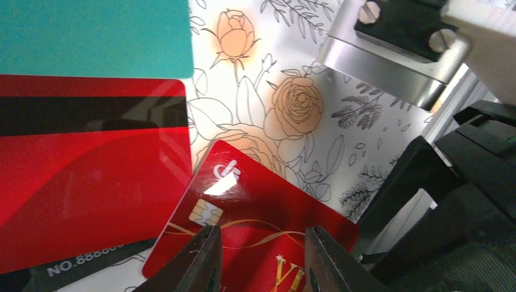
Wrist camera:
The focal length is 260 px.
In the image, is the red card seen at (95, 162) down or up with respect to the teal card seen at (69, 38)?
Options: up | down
down
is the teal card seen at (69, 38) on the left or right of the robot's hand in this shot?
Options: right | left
left
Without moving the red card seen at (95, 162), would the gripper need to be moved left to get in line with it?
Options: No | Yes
Yes
